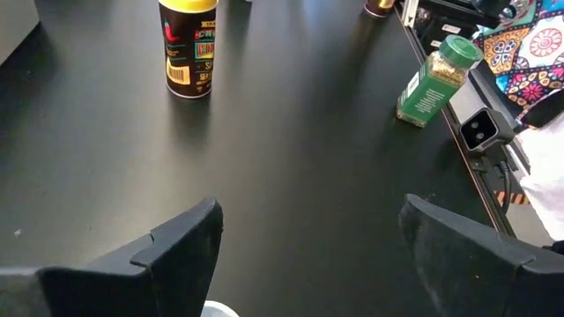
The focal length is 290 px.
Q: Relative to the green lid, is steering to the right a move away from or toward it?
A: toward
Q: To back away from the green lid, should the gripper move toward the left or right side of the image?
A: left
